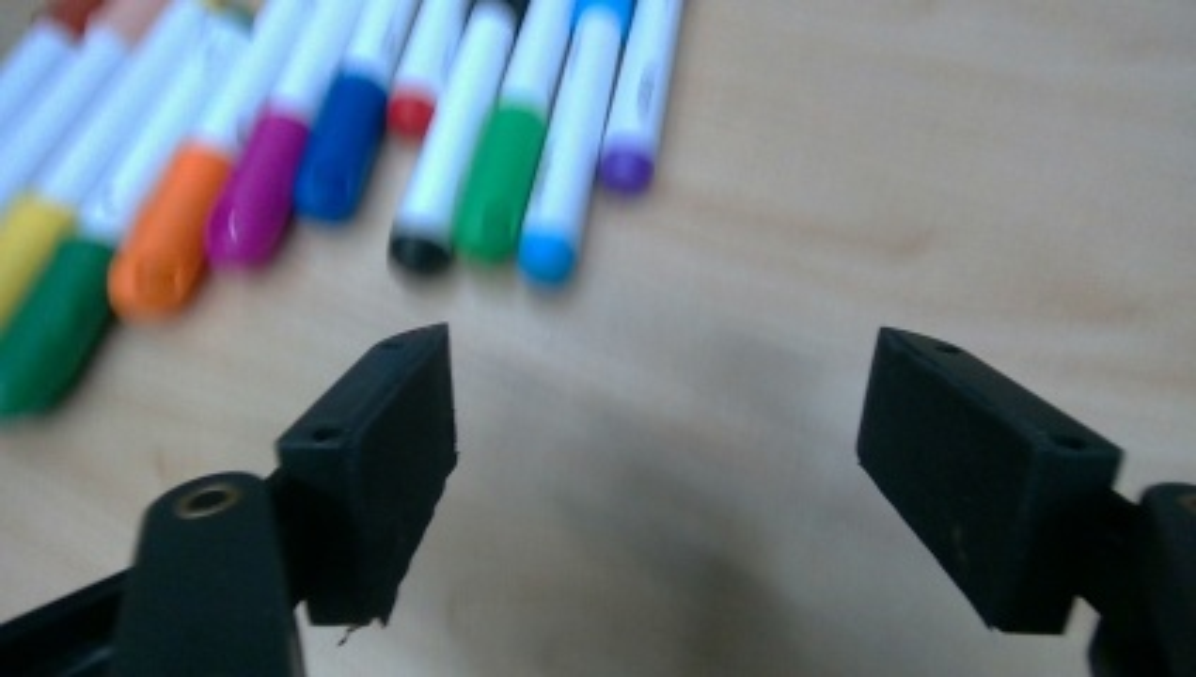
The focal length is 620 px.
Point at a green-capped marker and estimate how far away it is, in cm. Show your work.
Position in the image: (495, 190)
Edge pixels: (485, 121), (546, 137)
Span in pixels = √((546 - 485)² + (137 - 121)²) = 63 px
True span ≈ 1.7 cm
Depth = focal length · true span / span in pixels = 620 · 1.7 / 63 = 16.7 cm
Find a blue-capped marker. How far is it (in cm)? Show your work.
Position in the image: (554, 224)
Edge pixels: (548, 134), (598, 145)
Span in pixels = √((598 - 548)² + (145 - 134)²) = 51 px
True span ≈ 1.3 cm
Depth = focal length · true span / span in pixels = 620 · 1.3 / 51 = 15.8 cm
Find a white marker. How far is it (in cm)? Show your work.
Position in the image: (644, 71)
Edge pixels: (617, 89), (667, 99)
Span in pixels = √((667 - 617)² + (99 - 89)²) = 51 px
True span ≈ 1.4 cm
Depth = focal length · true span / span in pixels = 620 · 1.4 / 51 = 17.0 cm
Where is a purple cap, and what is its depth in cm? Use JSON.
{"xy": [252, 215], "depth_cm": 15.2}
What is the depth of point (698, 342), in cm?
15.0
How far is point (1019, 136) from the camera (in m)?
0.178
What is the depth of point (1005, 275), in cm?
15.7
